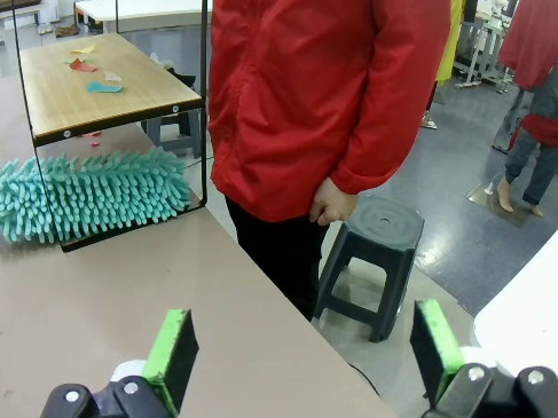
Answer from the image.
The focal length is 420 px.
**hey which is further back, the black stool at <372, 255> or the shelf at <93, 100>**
The black stool

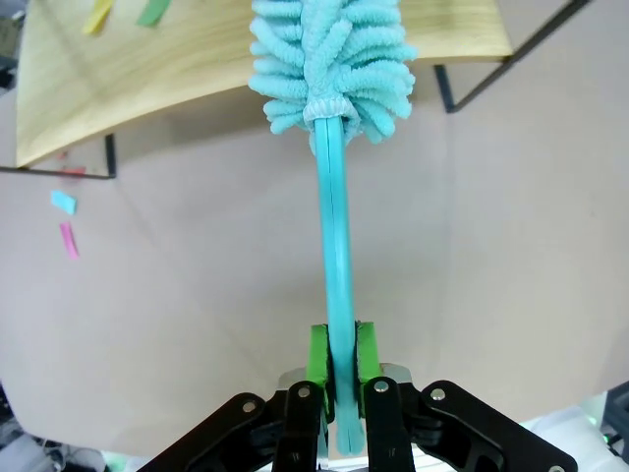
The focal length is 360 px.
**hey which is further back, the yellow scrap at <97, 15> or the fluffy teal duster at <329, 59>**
The yellow scrap

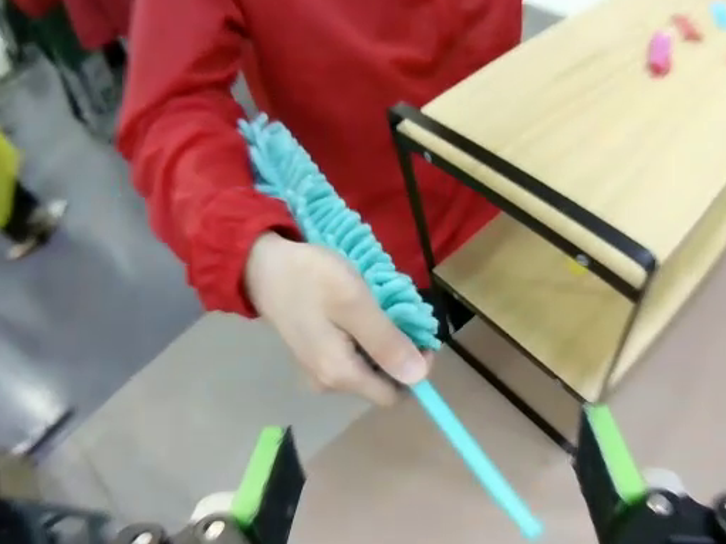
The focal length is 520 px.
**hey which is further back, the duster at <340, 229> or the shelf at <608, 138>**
The duster

